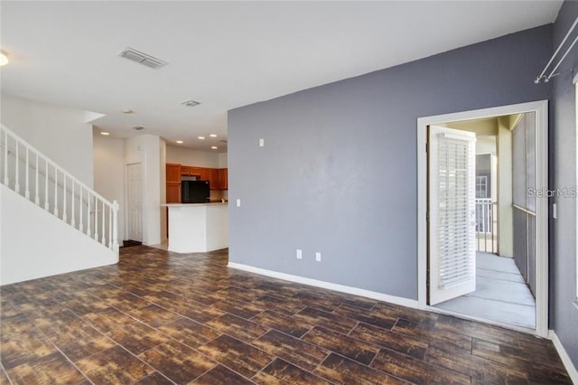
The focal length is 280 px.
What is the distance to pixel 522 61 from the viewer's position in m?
2.48

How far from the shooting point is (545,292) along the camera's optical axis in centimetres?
236

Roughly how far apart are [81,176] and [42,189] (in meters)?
0.67

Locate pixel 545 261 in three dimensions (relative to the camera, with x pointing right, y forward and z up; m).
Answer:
(2.19, 2.36, -0.59)

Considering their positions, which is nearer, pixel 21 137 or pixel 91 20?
pixel 91 20

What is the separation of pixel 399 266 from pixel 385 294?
38 centimetres

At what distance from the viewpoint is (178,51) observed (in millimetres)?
2828

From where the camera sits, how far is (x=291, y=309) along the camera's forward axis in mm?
3008

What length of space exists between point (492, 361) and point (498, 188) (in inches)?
167

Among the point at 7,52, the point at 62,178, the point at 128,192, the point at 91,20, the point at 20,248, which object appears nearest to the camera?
the point at 91,20

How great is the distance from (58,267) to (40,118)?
257 centimetres

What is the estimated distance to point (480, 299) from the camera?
3258mm

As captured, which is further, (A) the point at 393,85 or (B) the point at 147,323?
(A) the point at 393,85

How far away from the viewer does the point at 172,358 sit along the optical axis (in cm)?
211

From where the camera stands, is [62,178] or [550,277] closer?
[550,277]

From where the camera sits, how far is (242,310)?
299 centimetres

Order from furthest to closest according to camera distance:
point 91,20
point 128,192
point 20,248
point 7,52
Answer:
point 128,192 > point 20,248 > point 7,52 > point 91,20

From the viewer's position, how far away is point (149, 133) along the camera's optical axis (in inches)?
262

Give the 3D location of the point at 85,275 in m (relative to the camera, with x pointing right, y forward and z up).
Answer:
(-3.19, 4.34, -1.29)

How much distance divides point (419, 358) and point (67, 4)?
150 inches

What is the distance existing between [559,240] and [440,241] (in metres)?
1.04

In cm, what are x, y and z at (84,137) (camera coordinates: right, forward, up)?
(-397, 539, 106)

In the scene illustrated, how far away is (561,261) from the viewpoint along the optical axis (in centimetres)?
216
